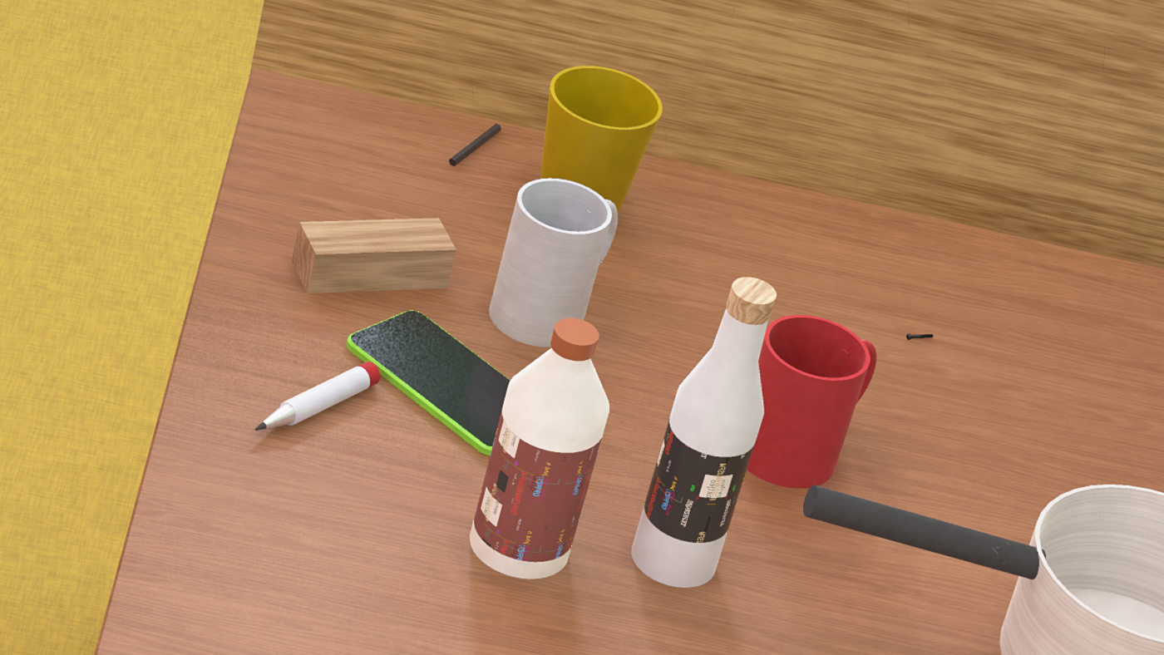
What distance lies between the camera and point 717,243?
113.79 inches

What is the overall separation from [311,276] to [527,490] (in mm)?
331

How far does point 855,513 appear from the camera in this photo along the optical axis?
96.20 inches

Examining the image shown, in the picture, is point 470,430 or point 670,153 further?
point 670,153

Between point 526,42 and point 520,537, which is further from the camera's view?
point 526,42

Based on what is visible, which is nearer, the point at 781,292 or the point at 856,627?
the point at 856,627

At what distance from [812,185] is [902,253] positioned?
14.23 inches

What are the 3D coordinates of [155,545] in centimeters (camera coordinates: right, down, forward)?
(-28.2, 14.4, 244.2)

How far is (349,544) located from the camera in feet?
8.161

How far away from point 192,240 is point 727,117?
1013mm

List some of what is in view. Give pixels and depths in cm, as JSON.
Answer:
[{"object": "marker", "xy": [323, 396], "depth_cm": 259.0}, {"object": "bottle", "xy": [707, 447], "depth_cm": 245.9}]

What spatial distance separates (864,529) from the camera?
8.042 feet

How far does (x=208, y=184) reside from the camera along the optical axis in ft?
13.744

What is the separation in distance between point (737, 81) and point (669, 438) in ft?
2.660

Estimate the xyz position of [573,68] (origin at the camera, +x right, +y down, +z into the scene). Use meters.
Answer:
(-0.007, -0.200, 2.846)

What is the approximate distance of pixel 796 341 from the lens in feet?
8.741

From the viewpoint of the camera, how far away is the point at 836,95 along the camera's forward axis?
323.4 centimetres

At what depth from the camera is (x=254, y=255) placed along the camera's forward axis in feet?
8.983
